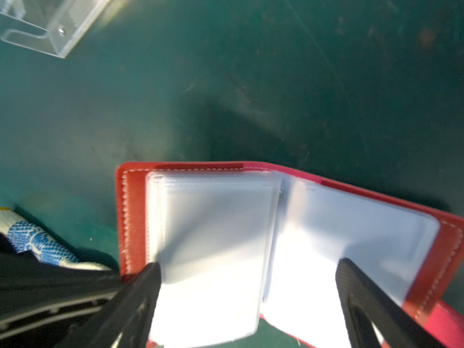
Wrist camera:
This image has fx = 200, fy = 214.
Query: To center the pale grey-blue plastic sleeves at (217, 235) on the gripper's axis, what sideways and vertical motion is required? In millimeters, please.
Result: The alignment correction needed for the pale grey-blue plastic sleeves at (217, 235) in the gripper's frame is 15 mm left and 21 mm up.
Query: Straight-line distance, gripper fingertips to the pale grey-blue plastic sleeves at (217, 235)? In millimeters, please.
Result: The fingertips are 27 mm from the pale grey-blue plastic sleeves at (217, 235).
